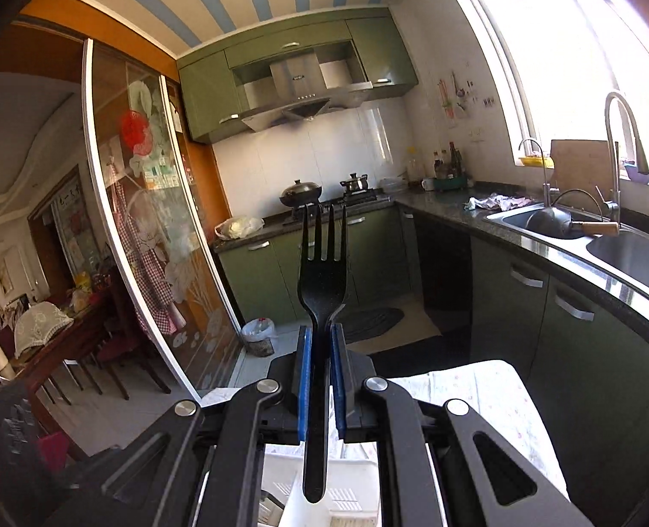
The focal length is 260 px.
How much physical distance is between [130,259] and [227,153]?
145.1 centimetres

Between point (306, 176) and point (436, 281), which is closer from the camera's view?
point (436, 281)

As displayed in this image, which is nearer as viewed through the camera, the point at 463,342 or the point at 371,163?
the point at 463,342

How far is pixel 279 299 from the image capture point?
1848 millimetres

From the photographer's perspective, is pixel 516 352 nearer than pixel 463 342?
Yes

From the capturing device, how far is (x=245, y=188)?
2102 mm

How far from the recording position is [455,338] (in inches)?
45.58

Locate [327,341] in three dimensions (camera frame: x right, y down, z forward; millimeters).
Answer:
(1, 35, 115)

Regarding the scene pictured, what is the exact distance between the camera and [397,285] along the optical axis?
6.061ft

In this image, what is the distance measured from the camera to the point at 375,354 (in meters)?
1.468

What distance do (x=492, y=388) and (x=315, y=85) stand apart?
1.978 m

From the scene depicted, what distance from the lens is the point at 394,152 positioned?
2060 mm

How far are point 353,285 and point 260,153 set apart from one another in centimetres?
130.5

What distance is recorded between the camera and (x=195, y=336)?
1253mm

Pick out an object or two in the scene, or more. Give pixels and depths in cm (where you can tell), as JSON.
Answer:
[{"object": "white utensil holder", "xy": [318, 515]}, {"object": "black plastic fork", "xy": [321, 267], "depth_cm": 13.8}]

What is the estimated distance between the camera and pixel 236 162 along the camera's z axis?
6.669ft

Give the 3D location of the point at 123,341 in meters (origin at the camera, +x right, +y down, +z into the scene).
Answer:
(-1.394, 0.533, 1.380)

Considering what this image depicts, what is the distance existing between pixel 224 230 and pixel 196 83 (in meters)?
1.184
